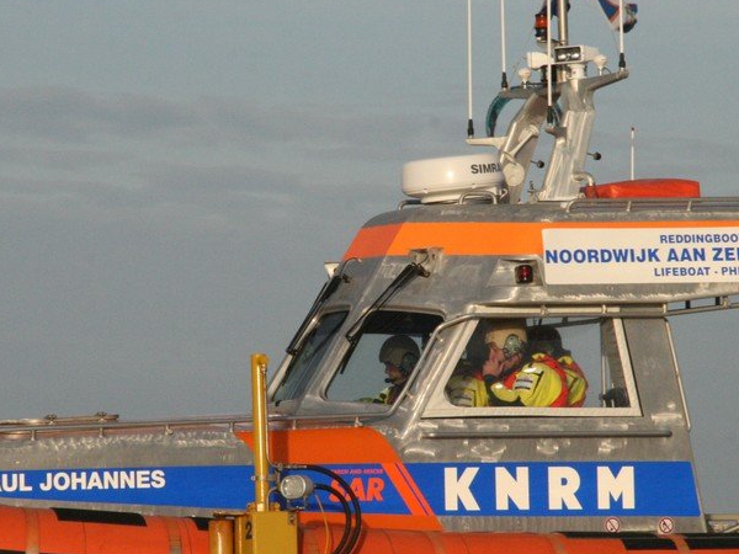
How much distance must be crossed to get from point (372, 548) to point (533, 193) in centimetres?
492

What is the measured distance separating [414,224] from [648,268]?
4.39ft

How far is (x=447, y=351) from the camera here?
2037 centimetres

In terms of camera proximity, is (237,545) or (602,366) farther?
(602,366)

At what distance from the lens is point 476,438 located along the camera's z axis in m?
20.0

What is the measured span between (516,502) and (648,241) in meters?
1.81

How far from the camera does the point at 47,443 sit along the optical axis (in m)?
20.1

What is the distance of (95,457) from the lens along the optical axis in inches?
790

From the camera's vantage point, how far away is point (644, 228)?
20879mm

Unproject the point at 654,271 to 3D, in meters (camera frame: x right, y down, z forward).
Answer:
(1.59, -0.03, 20.86)

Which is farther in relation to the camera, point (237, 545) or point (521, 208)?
point (521, 208)

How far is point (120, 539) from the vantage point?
18.0 m

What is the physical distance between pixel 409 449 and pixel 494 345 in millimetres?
1051

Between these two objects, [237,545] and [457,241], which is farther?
[457,241]

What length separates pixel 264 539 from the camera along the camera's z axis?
57.4ft

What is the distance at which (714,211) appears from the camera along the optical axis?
21172mm

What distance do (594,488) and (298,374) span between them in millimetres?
2326

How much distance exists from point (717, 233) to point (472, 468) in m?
2.19

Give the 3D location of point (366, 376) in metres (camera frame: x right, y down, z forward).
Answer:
(-0.02, 0.56, 21.01)

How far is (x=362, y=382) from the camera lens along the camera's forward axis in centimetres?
2098

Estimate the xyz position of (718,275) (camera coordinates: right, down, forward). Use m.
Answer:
(1.95, -0.01, 20.95)
